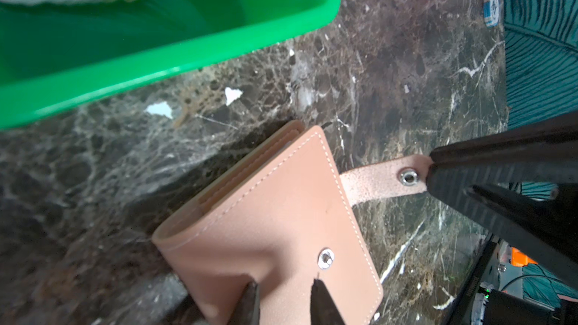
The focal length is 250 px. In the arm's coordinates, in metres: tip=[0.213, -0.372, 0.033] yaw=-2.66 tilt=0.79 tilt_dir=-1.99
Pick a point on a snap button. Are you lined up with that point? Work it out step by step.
Snap button: at (326, 258)
Where the gripper would land if lowered vertically: (272, 290)
Offset right in the picture ≈ 0.029 m
Offset up in the picture ≈ 0.004 m
Picture right, in the arm's axes = (cos(yaw), sin(yaw)) = (cos(-2.66), sin(-2.66)) = (-0.886, -0.463)
Picture up, in the arm's axes = (-sin(yaw), cos(yaw)) = (0.463, -0.886)
Move = offset right · picture right + offset up · picture up = 0.029 · (-0.886, -0.463) + 0.004 · (0.463, -0.886) = (-0.024, -0.017) m
Goal = tip + move = (0.213, -0.372) + (-0.024, -0.017) = (0.189, -0.389) m
Distance to move = √((-0.024)² + (-0.017)²) = 0.029 m
Lined up (within 0.02 m)? 0.029 ≥ 0.02, so no
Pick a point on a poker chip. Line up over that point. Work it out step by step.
Poker chip: at (490, 7)
Where the gripper would land if lowered vertically: (272, 290)
Offset right in the picture ≈ 0.325 m
Offset up in the picture ≈ 0.207 m
Picture right, in the arm's axes = (cos(yaw), sin(yaw)) = (cos(-2.66), sin(-2.66)) = (-0.886, -0.463)
Picture up, in the arm's axes = (-sin(yaw), cos(yaw)) = (0.463, -0.886)
Move = offset right · picture right + offset up · picture up = 0.325 · (-0.886, -0.463) + 0.207 · (0.463, -0.886) = (-0.192, -0.334) m
Goal = tip + move = (0.213, -0.372) + (-0.192, -0.334) = (0.021, -0.706) m
Distance to move = √((-0.192)² + (-0.334)²) = 0.385 m
Lined up before moving (within 0.02 m)? 0.385 ≥ 0.02, so no
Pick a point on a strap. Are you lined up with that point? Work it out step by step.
Strap: at (377, 183)
Where the gripper would land if lowered vertically: (272, 290)
Offset right in the picture ≈ 0.064 m
Offset up in the picture ≈ 0.034 m
Picture right, in the arm's axes = (cos(yaw), sin(yaw)) = (cos(-2.66), sin(-2.66)) = (-0.886, -0.463)
Picture up, in the arm's axes = (-sin(yaw), cos(yaw)) = (0.463, -0.886)
Move = offset right · picture right + offset up · picture up = 0.064 · (-0.886, -0.463) + 0.034 · (0.463, -0.886) = (-0.041, -0.060) m
Goal = tip + move = (0.213, -0.372) + (-0.041, -0.060) = (0.172, -0.432) m
Distance to move = √((-0.041)² + (-0.060)²) = 0.073 m
Lined up (within 0.02 m)? 0.073 ≥ 0.02, so no
